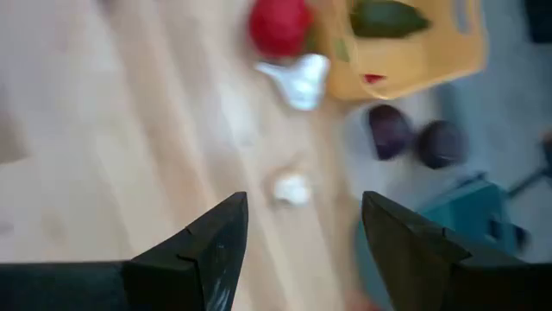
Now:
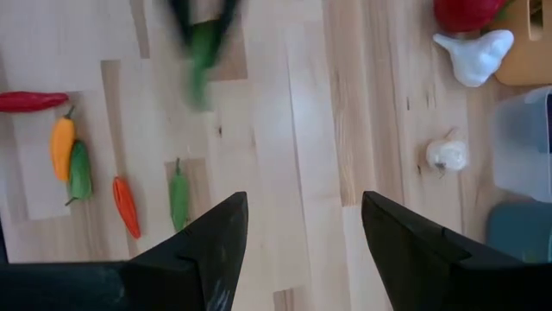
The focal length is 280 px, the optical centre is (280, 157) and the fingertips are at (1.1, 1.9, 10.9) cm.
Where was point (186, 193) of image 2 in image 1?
out of view
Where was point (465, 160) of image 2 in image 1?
[311, 189]
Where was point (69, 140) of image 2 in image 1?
out of view
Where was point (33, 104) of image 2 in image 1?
out of view
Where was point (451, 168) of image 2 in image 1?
[296, 201]
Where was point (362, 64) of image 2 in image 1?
[180, 109]
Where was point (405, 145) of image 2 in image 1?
[250, 184]
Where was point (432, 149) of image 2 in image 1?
[278, 184]
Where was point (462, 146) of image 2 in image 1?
[305, 176]
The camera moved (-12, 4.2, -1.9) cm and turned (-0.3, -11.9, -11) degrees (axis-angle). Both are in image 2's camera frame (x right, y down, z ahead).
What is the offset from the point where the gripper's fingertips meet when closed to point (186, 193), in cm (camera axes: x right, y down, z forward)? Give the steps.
Match in image 1: out of view, so can't triangulate
Estimated depth ≈ 27.3 cm
Right of the camera = (x − centre x) × depth / focal length = (186 − 280) × 27.3 / 280 = -9.2 cm
Down from the camera = (y − centre y) × depth / focal length = (193 − 157) × 27.3 / 280 = 3.5 cm
Offset = (right, down, depth) − fingertips = (-9.2, 3.5, 27.3) − (1.1, 1.9, 10.9) = (-10.3, 1.6, 16.4) cm
If I closed now, would that point be between the fingertips? no
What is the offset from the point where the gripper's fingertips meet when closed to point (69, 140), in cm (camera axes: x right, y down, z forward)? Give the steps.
Match in image 1: out of view, so can't triangulate
Estimated depth ≈ 24.1 cm
Right of the camera ≈ -18.5 cm
Down from the camera ≈ -1.5 cm
Offset = (right, down, depth) − fingertips = (-18.5, -1.5, 24.1) − (1.1, 1.9, 10.9) = (-19.6, -3.4, 13.2) cm
If I closed now, would that point be between the fingertips? no
